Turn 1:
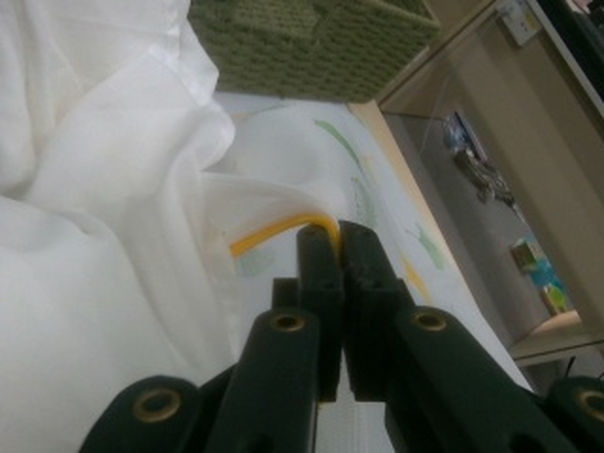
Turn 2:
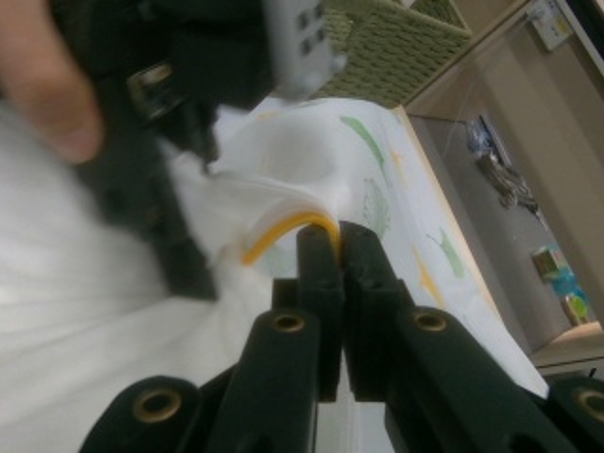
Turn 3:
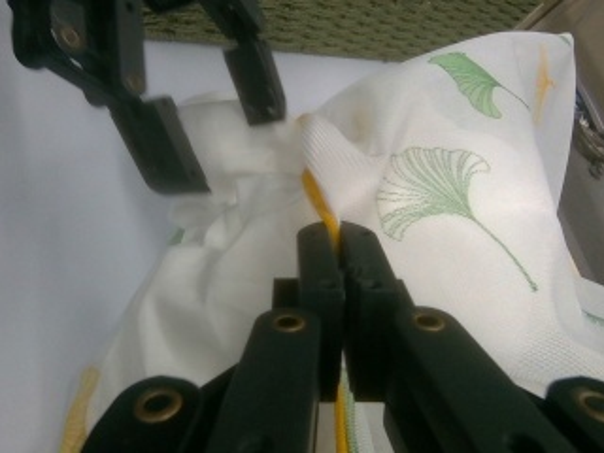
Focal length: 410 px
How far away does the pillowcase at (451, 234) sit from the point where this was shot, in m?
0.17 m
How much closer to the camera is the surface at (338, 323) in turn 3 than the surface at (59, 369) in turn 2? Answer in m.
0.13 m
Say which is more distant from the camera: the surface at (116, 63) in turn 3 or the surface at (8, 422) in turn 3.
the surface at (8, 422) in turn 3
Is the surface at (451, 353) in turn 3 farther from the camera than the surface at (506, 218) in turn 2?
no
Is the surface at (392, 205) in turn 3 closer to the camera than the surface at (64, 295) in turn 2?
yes
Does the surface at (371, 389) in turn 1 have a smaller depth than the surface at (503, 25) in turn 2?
yes
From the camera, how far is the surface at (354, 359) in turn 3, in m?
0.08 m
